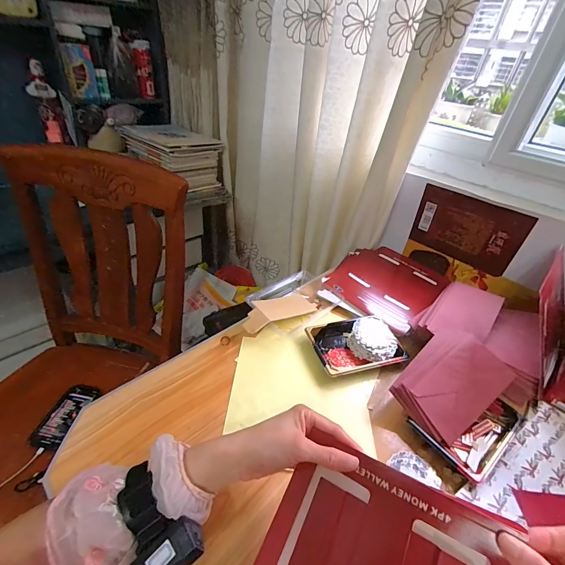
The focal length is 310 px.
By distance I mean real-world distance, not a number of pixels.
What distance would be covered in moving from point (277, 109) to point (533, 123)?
61.6 centimetres

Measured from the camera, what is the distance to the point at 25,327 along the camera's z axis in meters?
1.329

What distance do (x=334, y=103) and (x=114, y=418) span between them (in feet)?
2.653

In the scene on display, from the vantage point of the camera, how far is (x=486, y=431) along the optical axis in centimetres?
46.7

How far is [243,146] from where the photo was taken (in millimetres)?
1110

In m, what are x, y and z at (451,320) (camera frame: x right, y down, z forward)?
(0.307, 0.069, 0.566)

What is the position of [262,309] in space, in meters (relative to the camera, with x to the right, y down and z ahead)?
(-0.037, 0.052, 0.592)

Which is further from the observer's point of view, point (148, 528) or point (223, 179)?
point (223, 179)

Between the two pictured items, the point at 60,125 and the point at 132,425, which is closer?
the point at 132,425

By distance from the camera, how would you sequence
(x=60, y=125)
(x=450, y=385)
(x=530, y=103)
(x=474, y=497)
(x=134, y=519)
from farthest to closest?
(x=60, y=125)
(x=530, y=103)
(x=450, y=385)
(x=474, y=497)
(x=134, y=519)

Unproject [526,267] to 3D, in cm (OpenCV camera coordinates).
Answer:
(53.2, -3.4, 67.8)

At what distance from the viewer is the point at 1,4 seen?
83.2cm

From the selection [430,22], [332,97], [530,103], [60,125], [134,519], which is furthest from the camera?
[60,125]

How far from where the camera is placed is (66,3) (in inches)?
35.23

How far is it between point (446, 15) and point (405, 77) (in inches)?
4.06

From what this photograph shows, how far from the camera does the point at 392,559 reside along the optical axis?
0.890 ft

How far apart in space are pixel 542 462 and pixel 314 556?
367 millimetres

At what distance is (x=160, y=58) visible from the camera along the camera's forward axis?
1.114m

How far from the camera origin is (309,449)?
31.9 cm

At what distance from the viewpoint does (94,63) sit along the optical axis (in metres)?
1.003

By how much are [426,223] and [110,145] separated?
1057mm

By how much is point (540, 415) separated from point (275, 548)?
467 mm

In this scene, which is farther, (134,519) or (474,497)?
(474,497)
